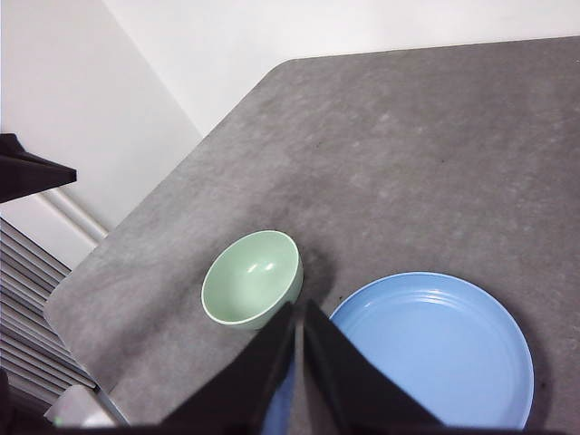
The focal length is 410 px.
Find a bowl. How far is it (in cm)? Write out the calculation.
Location: (252, 290)
Edges: (208, 315), (296, 246)
Size in pixels = √((296 - 208)² + (315 - 246)²) = 112 px
True size ≈ 13.6 cm
Depth = focal length · true size / size in pixels = 410 · 13.6 / 112 = 49.8 cm
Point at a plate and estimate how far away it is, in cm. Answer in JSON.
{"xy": [434, 354], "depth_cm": 39.5}
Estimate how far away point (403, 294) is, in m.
0.446
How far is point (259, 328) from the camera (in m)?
0.503
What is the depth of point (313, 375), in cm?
10.1
